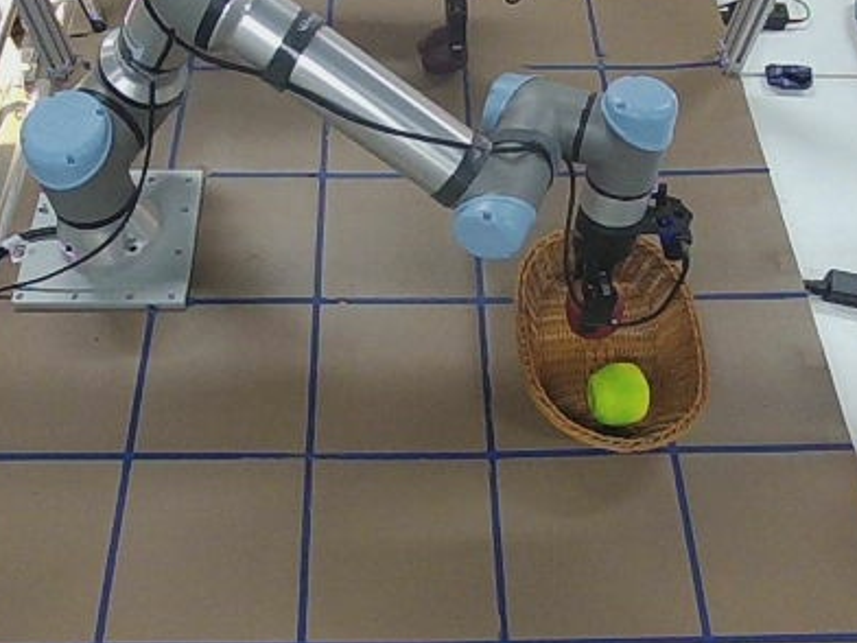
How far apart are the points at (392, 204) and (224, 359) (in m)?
0.36
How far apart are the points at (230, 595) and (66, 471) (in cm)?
28.0
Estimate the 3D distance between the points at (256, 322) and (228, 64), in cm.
48.2
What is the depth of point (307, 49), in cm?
73.3
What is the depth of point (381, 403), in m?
1.10
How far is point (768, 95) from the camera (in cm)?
149.4
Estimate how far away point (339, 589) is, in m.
0.98
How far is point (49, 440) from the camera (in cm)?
107.7
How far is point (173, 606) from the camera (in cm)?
97.2
